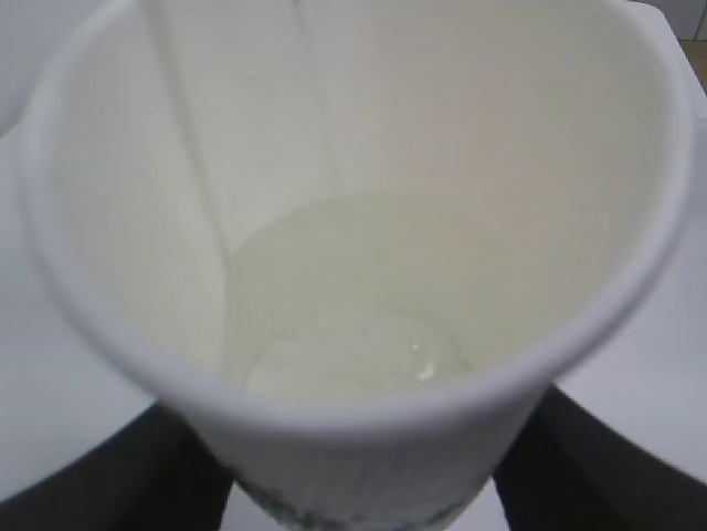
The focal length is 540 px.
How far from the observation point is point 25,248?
0.377m

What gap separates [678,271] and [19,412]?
0.372 meters

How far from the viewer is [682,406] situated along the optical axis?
262mm

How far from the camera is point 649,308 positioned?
0.303 metres

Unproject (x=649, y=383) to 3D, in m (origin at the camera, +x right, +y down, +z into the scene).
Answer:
(0.146, 0.067, 0.272)

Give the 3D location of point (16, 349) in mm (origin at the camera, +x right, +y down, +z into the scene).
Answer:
(-194, 58, 316)

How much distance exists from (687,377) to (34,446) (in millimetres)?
326

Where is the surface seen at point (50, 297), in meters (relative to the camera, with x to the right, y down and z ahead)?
(-0.190, 0.031, 0.343)

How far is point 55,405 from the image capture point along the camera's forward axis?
0.288 meters

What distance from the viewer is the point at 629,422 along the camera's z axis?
25.9 centimetres

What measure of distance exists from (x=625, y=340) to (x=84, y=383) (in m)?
0.291

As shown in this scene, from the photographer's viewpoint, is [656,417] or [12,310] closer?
[656,417]

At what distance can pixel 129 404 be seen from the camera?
0.285 m

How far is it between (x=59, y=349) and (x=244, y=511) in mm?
152

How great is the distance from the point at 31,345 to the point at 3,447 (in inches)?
2.47

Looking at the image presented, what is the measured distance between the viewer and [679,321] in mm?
296

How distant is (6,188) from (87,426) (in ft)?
0.800

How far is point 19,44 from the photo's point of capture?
0.537 m

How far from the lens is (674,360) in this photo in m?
0.280
